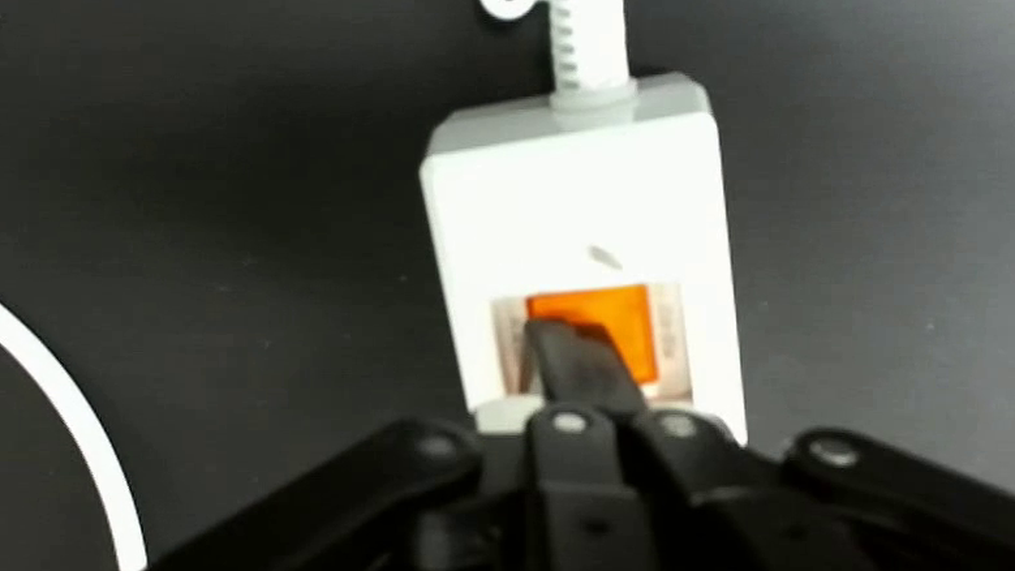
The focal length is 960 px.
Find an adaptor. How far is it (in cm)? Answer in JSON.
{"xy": [570, 193], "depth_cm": 16.9}
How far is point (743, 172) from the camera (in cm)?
19.4
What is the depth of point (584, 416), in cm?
12.9
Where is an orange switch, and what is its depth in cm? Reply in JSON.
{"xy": [610, 310], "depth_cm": 17.4}
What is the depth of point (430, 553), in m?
0.121
